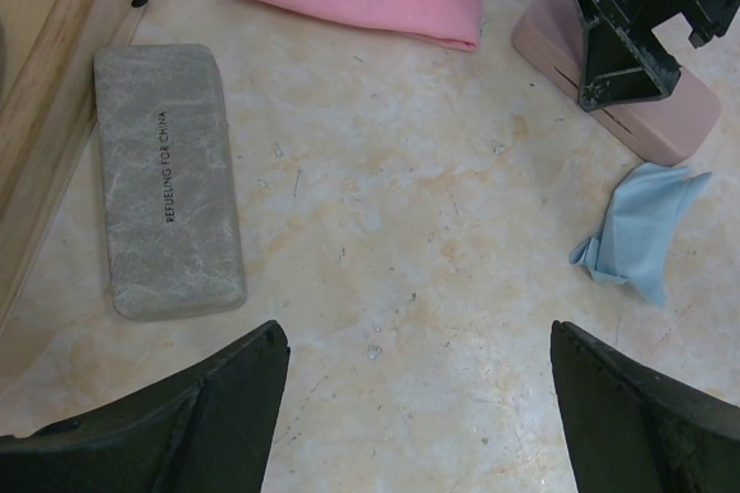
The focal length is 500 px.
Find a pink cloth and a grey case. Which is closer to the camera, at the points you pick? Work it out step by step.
Pink cloth: at (428, 1), depth: about 35.4 cm
Grey case: at (172, 222), depth: about 27.3 cm
Depths: 27.3 < 35.4
Closer: grey case
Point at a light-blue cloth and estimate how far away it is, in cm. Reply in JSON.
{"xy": [647, 206], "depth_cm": 36.7}
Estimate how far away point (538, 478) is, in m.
0.317
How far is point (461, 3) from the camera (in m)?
0.361
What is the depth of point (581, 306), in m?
0.349
